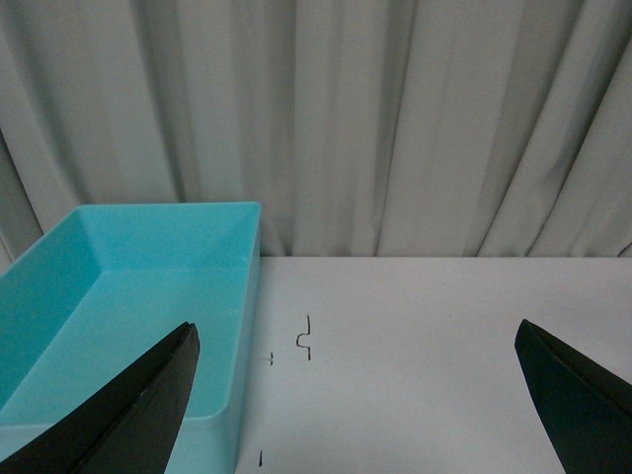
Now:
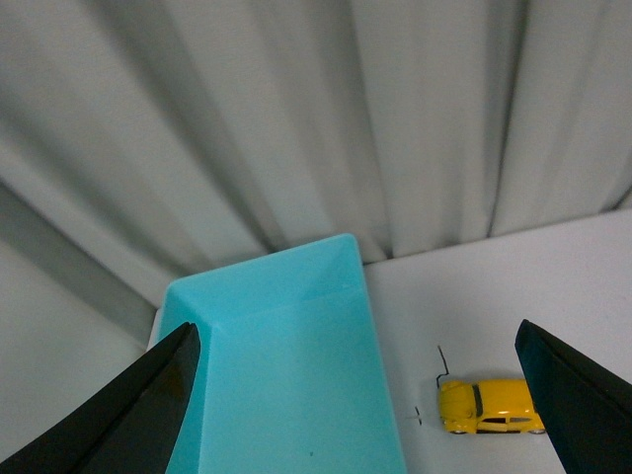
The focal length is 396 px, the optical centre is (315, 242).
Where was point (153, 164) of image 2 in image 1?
[112, 81]
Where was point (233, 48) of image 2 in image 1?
[204, 6]
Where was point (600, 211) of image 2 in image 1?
[463, 255]
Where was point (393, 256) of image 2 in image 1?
[291, 253]
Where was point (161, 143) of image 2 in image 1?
[126, 63]
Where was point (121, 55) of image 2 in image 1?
out of view
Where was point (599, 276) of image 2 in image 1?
[450, 292]
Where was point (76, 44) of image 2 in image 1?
out of view
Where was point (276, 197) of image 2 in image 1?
[203, 151]
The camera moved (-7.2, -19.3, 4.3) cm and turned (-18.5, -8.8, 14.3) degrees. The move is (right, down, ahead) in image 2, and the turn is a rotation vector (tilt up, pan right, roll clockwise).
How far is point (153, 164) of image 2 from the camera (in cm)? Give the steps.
Same point in image 1: (112, 81)
Lens distortion: small
Without the rotation = (112, 81) rotated by (18.5, 8.8, -14.3) degrees = (103, -15)
Shift in y = -15 - 164 = -179 px
Pixels from centre = -15 - 242 = -257 px
Depth = (focal length * move down - pixels from centre * move ahead) / shift = (396 * (-19.3) - (-257) * 4.3) / (-179) = (-7642.8 - (-1105.1)) / (-179) = -6537.7 / (-179) = 36.5 cm
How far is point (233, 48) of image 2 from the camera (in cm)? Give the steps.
Same point in image 1: (204, 6)
Lens distortion: small
Without the rotation = (204, 6) rotated by (18.5, 8.8, -14.3) degrees = (160, -155)
Shift in y = -155 - 48 = -203 px
Pixels from centre = -155 - 242 = -397 px
Depth = (focal length * move down - pixels from centre * move ahead) / shift = (396 * (-19.3) - (-397) * 4.3) / (-203) = (-7642.8 - (-1707.1)) / (-203) = -5935.7 / (-203) = 29.2 cm
